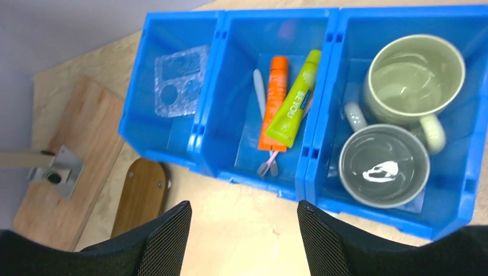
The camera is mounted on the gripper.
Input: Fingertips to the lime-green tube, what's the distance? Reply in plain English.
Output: The lime-green tube lies roughly 25.1 centimeters from the fingertips.
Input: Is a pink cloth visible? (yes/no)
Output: no
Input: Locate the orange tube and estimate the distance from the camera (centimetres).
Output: (274,98), 38.9 centimeters
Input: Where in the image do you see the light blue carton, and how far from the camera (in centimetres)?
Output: I can't see the light blue carton here.
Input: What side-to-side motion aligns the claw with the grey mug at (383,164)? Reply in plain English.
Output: The TCP must translate sideways to align with the grey mug at (383,164), by 18.8 centimeters right.
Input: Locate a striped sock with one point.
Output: This photo doesn't show any striped sock.
